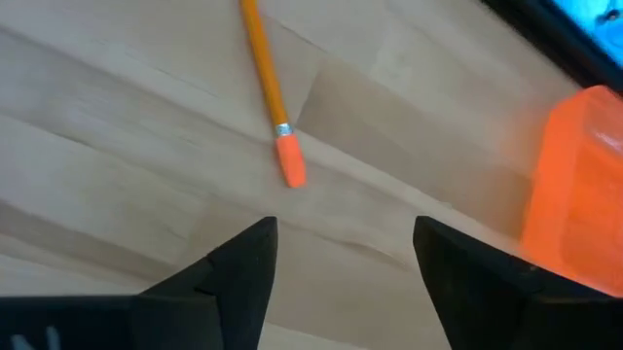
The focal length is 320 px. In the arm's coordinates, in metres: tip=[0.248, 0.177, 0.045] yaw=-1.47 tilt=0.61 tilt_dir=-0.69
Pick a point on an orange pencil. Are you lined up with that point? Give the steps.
Orange pencil: pixel (288, 149)
Spot straight below the gripper: (285, 222)
Gap right in the image ≈ 0.000 m
Gap up in the image ≈ 0.036 m
Image right, in the arm's axes = (cos(yaw), sin(yaw)) = (cos(-1.47), sin(-1.47)) = (0.101, -0.995)
Image up, in the arm's axes = (-sin(yaw), cos(yaw)) = (0.995, 0.101)
Move = gap right × image right + gap up × image up = 0.000 × (0.101, -0.995) + 0.036 × (0.995, 0.101) = (0.036, 0.004) m
Goal = tip + move = (0.248, 0.177) + (0.036, 0.004) = (0.284, 0.181) m
Distance to move = √(0.036² + 0.004²) = 0.036 m
Lined up (within 0.02 m)? 0.036 ≥ 0.02, so no
